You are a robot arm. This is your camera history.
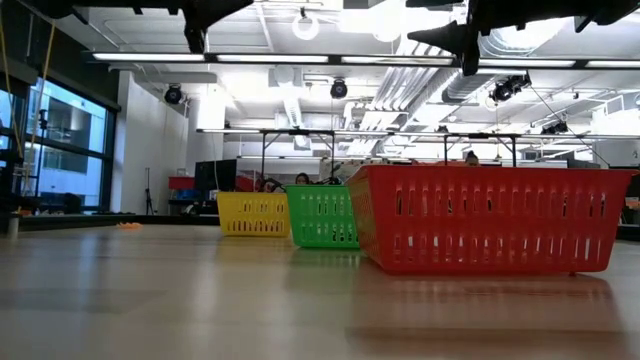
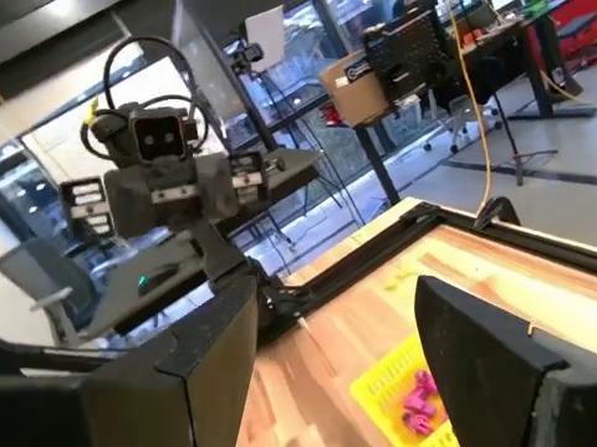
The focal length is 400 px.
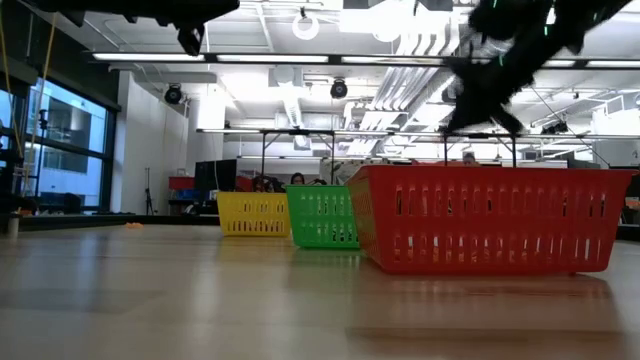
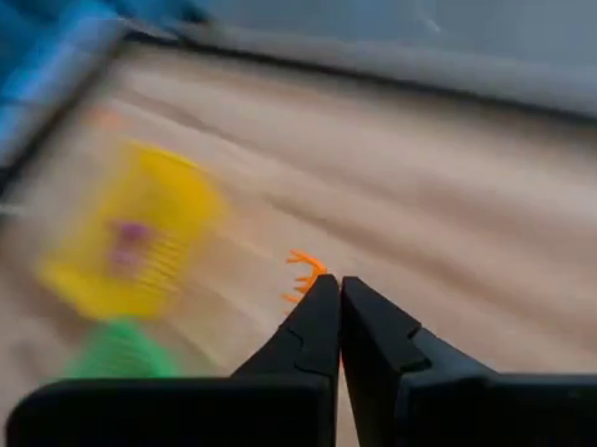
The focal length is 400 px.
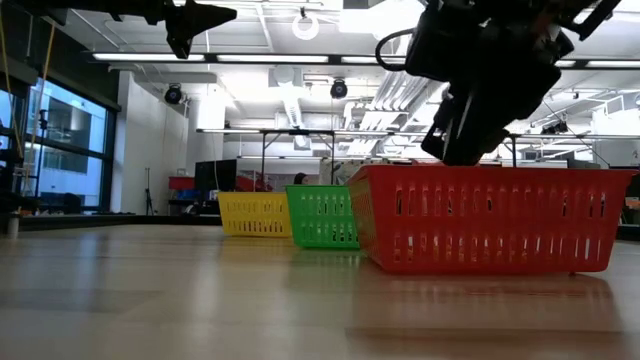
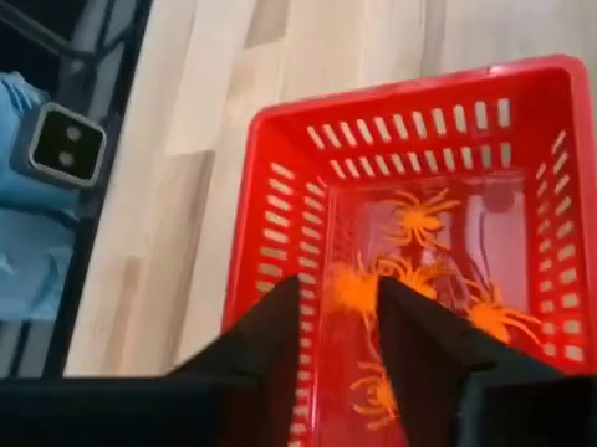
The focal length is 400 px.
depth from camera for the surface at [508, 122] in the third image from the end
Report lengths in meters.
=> about 0.30 metres
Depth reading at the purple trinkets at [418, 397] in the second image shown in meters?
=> about 0.42 metres
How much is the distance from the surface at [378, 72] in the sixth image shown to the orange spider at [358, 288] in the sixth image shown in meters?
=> about 0.11 metres
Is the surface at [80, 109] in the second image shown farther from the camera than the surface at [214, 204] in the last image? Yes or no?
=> yes
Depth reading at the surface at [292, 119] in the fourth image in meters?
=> about 0.40 metres
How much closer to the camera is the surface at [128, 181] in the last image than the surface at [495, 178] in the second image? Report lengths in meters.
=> 2.31 metres
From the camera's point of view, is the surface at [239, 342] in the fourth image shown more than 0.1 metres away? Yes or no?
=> yes
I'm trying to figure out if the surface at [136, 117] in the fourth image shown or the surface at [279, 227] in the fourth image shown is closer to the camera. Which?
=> the surface at [279, 227] in the fourth image shown
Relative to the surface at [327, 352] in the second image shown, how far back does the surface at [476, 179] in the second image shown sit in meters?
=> about 2.06 metres
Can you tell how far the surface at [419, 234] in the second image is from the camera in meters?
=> about 0.73 metres
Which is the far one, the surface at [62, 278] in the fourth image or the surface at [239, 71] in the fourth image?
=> the surface at [239, 71] in the fourth image
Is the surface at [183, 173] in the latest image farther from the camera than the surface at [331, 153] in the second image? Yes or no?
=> no
